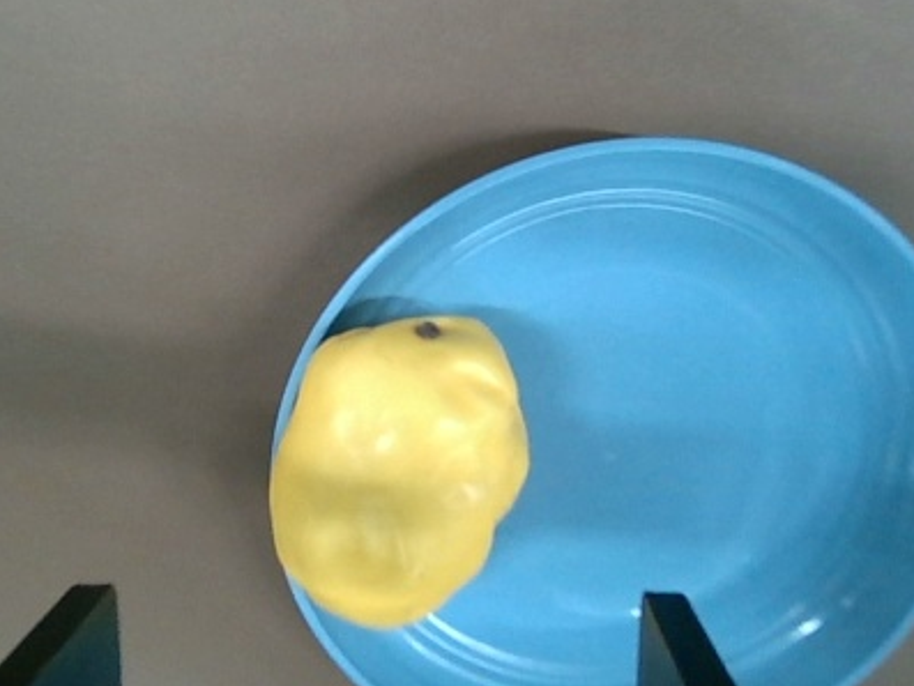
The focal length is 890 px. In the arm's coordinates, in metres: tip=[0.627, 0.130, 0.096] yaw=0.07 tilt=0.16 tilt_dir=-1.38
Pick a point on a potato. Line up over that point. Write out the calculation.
Potato: pixel (401, 470)
Spot straight below the gripper: (392, 501)
Offset right in the picture: about 0.002 m
Offset up in the picture: about 0.007 m
Picture right, in the arm's axes = (cos(yaw), sin(yaw)) = (cos(0.07), sin(0.07)) = (0.998, 0.070)
Picture up, in the arm's axes = (-sin(yaw), cos(yaw)) = (-0.070, 0.998)
Move = offset right * picture right + offset up * picture up = 0.002 * (0.998, 0.070) + 0.007 * (-0.070, 0.998) = (0.002, 0.007) m
New position = tip + move = (0.627, 0.130) + (0.002, 0.007) = (0.629, 0.137) m
Length of the move = sqrt(0.002^2 + 0.007^2) = 0.007 m
Lined up already (within 0.02 m)? 0.007 < 0.02, so yes
